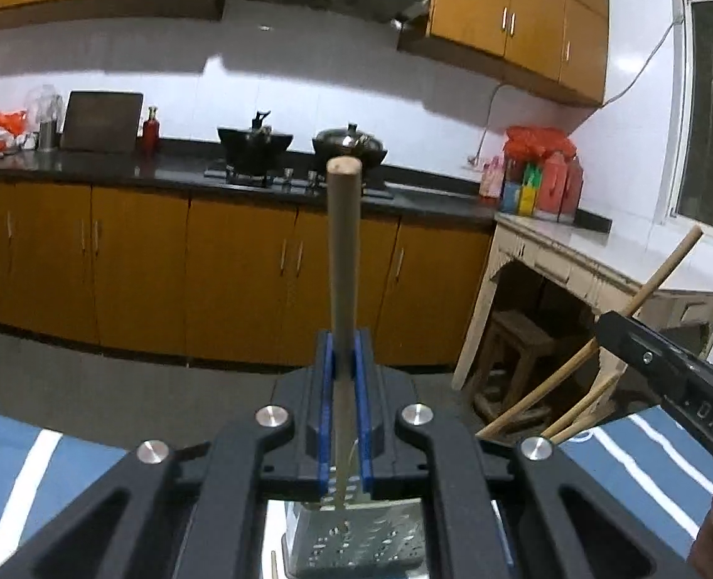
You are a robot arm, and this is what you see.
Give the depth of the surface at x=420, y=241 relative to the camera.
Roughly 4.8 feet from the viewpoint.

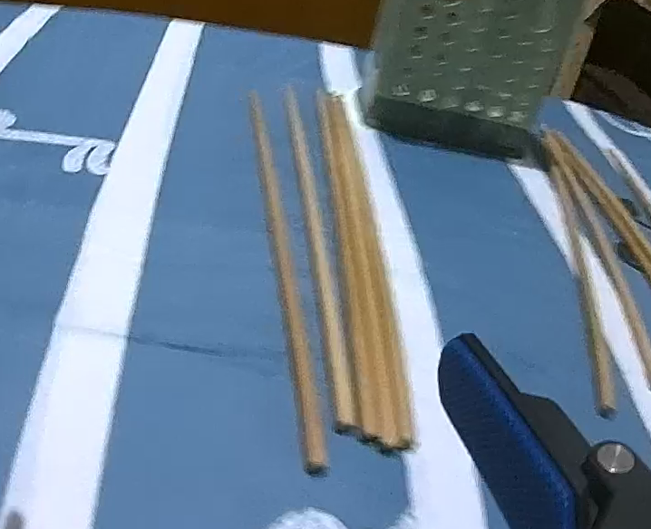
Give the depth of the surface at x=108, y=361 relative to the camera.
Roughly 0.6 feet from the viewpoint.

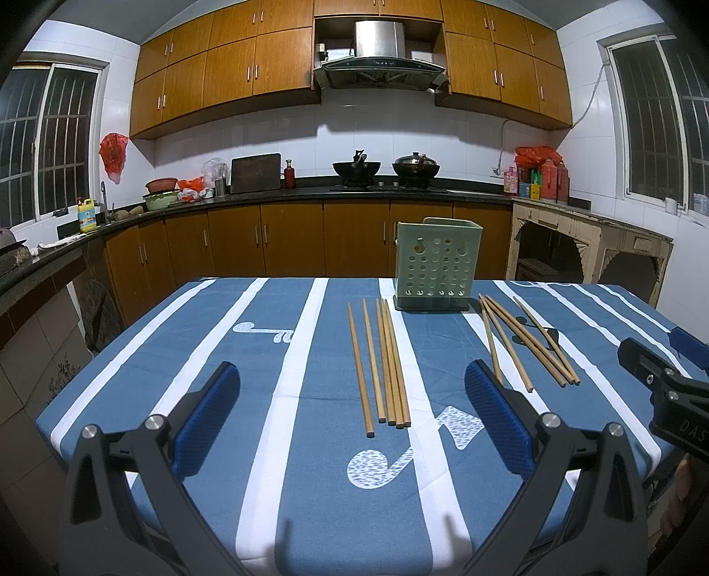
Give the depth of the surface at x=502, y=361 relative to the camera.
Roughly 1.0 feet from the viewpoint.

